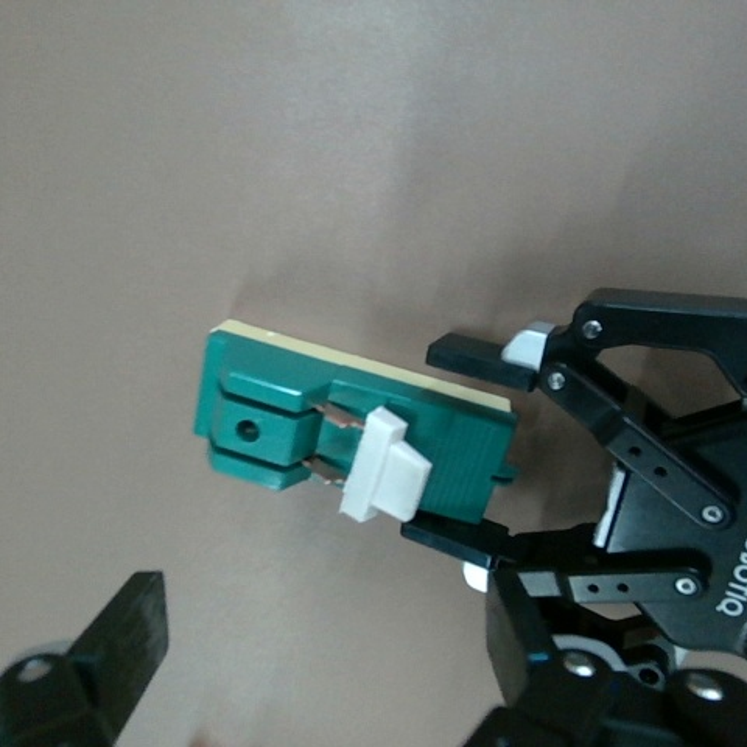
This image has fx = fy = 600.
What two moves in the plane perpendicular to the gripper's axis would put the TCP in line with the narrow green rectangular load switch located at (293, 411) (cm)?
left by 1.3, up by 4.3
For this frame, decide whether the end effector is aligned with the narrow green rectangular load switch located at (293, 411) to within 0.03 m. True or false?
false
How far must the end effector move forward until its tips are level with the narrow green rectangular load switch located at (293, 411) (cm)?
4.4
